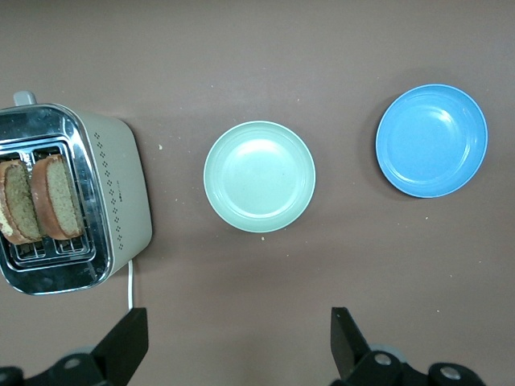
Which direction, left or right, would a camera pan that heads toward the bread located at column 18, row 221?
left
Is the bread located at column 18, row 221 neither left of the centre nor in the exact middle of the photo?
no
